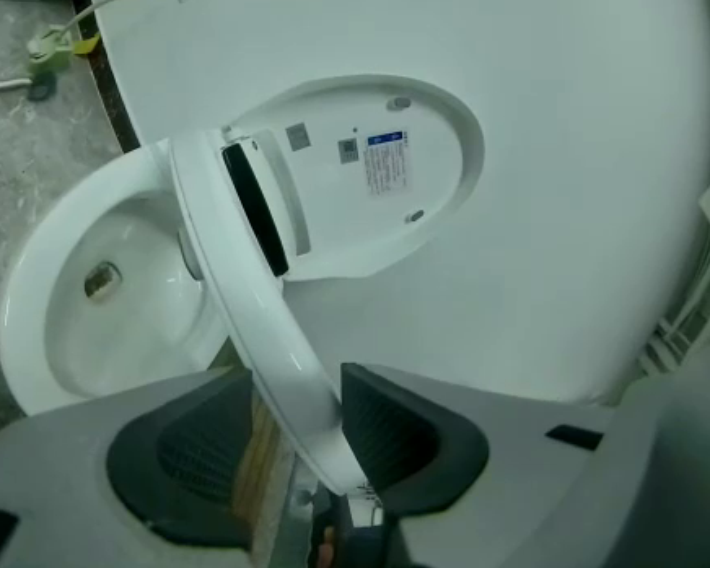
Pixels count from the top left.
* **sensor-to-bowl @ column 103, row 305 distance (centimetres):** 34.6
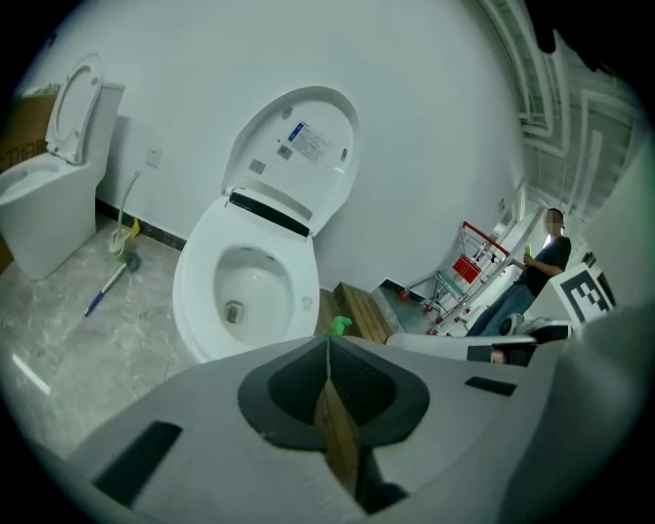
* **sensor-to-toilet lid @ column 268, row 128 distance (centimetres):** 40.6
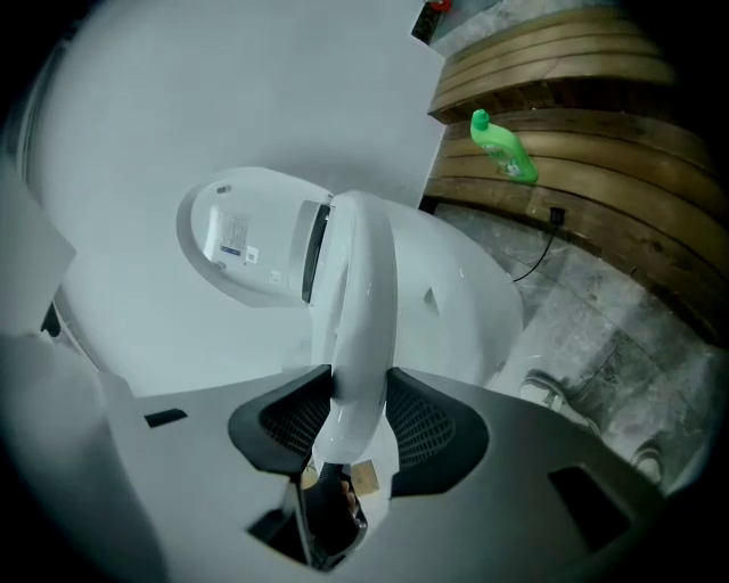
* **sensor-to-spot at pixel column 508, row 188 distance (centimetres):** 34.3
